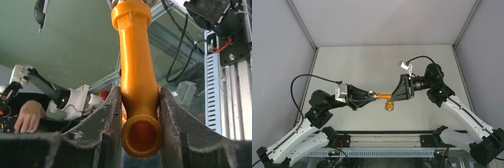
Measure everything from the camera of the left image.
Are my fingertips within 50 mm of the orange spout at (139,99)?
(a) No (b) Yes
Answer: (b) Yes
